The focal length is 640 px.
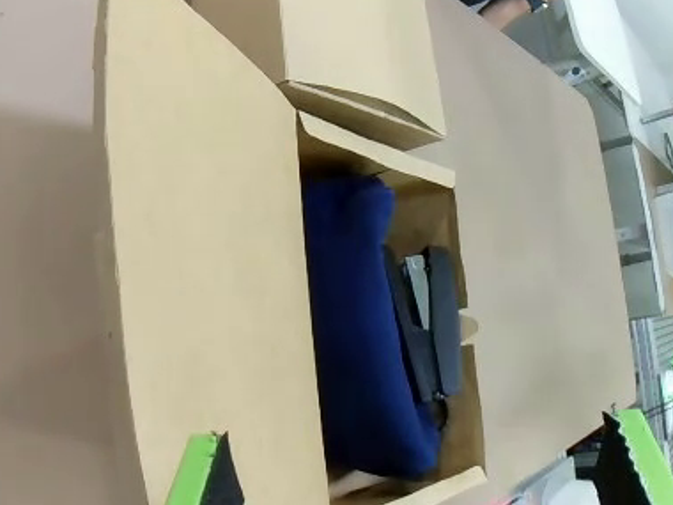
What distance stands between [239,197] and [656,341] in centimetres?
204.8

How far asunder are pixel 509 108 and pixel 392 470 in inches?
22.87

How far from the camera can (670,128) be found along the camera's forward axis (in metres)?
2.10

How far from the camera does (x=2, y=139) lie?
0.31 metres

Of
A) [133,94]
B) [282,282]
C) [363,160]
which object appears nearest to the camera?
[133,94]

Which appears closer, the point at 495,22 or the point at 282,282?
the point at 282,282

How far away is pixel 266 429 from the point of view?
258 millimetres

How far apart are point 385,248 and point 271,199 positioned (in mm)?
140

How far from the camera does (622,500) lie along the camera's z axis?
0.11 metres

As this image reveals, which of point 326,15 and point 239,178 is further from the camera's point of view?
point 326,15

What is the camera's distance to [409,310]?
0.46 meters

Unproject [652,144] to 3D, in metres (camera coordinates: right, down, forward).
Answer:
(1.141, -0.404, 2.114)

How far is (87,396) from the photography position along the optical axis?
0.32 meters

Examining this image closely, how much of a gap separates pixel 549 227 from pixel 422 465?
1.812 feet

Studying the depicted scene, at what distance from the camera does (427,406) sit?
0.45 m

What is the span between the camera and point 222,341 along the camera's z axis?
0.23m

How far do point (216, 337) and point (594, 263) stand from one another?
920 mm

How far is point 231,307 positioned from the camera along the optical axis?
24.1 centimetres

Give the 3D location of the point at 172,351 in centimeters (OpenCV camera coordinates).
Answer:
(-4.9, 2.9, 18.4)

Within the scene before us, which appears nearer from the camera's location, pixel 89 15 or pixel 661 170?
pixel 89 15

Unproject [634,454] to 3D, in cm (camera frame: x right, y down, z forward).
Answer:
(5.7, 3.9, 11.0)

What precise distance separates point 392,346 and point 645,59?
2.54 meters

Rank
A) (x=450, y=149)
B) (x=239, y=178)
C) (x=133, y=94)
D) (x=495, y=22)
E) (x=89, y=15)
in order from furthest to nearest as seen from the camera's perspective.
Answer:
1. (x=495, y=22)
2. (x=450, y=149)
3. (x=89, y=15)
4. (x=239, y=178)
5. (x=133, y=94)
